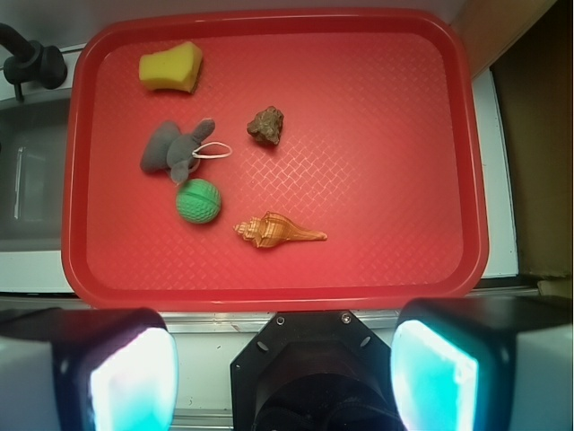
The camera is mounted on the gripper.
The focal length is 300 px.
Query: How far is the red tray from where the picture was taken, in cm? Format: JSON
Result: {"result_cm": 29.6}
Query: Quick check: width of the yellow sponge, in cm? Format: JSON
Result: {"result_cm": 3.8}
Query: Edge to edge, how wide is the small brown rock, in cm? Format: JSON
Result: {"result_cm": 3.5}
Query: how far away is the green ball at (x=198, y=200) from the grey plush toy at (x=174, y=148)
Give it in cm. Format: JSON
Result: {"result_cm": 5.0}
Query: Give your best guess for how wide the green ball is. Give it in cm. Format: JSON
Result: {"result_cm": 3.9}
